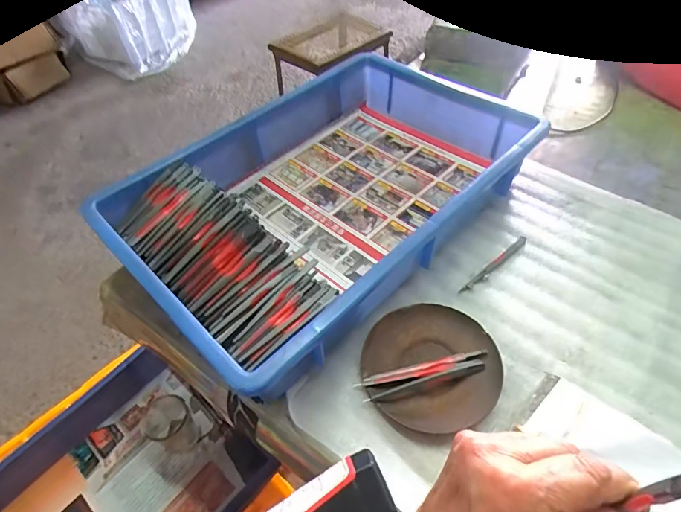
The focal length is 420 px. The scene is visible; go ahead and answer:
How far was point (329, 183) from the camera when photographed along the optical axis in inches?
20.97

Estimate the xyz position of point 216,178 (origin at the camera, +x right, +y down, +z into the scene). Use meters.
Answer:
(-0.145, -0.090, 0.492)

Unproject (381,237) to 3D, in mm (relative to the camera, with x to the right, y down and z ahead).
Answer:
(46, -21, 466)

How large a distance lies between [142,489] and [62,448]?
13.0 centimetres

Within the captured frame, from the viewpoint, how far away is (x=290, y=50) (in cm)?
132.0

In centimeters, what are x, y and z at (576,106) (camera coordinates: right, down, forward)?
(34.6, -21.9, 61.6)

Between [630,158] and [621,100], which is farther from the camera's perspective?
[621,100]

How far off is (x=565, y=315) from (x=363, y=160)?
0.30 m

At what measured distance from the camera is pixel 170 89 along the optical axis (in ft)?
5.72

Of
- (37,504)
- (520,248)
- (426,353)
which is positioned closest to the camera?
(426,353)

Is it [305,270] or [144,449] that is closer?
[305,270]

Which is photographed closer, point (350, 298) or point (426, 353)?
point (350, 298)

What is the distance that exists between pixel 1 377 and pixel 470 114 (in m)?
1.14

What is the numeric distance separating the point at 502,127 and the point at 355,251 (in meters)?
0.24

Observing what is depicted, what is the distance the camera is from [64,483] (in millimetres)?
590

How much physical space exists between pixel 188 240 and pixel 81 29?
2100 millimetres

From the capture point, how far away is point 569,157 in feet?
1.79

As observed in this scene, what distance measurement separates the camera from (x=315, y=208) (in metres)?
0.50

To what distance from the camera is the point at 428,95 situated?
56.1 cm

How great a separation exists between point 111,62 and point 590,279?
91.03 inches

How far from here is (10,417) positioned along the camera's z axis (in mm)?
913

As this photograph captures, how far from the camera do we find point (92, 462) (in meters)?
0.61

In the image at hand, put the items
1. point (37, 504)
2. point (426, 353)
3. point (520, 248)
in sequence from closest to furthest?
point (426, 353) < point (520, 248) < point (37, 504)
